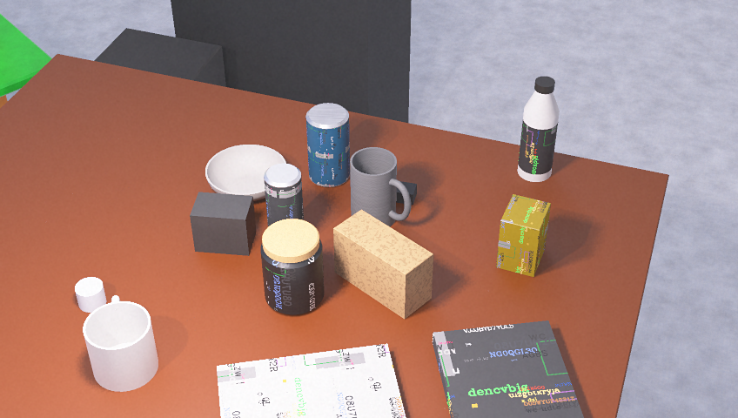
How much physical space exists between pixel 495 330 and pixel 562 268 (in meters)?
0.181

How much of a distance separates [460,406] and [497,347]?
11.4 cm

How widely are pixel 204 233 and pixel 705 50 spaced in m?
2.411

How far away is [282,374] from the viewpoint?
1412 millimetres

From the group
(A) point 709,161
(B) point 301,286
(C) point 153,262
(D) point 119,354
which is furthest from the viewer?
(A) point 709,161

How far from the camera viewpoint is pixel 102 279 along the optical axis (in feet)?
5.157

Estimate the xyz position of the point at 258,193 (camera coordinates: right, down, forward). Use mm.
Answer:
(-168, -23, 1663)

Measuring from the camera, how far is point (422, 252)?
1.486 m

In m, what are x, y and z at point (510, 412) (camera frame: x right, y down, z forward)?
(0.176, 0.253, 1.360)

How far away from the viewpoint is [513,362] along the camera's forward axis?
4.668 feet

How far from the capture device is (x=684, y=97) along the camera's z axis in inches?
130.81

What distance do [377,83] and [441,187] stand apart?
1.006 meters

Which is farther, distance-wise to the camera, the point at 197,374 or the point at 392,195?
the point at 392,195

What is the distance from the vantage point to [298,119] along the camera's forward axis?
1.871 meters

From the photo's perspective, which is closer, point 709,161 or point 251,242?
point 251,242

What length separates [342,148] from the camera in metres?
1.687

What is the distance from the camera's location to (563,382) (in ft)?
4.582
